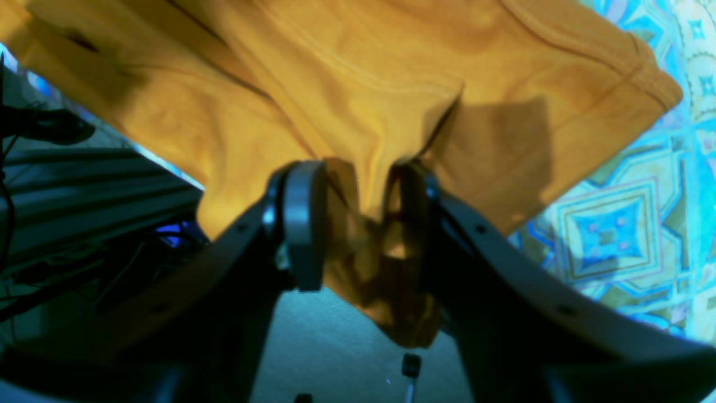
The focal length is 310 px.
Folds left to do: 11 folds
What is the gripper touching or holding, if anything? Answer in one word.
Fabric

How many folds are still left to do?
There are 11 folds left to do.

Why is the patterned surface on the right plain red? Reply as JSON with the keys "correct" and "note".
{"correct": false, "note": "The surface on the right isn't plain red; it has a blue, white and green tile-like pattern."}

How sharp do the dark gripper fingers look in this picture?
Blurry and out of focus

As seen in the photo, which lies farther from the camera: the spot at pixel (429, 216) or the spot located at (347, 89)? Tell me briefly.
The spot located at (347, 89) sits farther back.

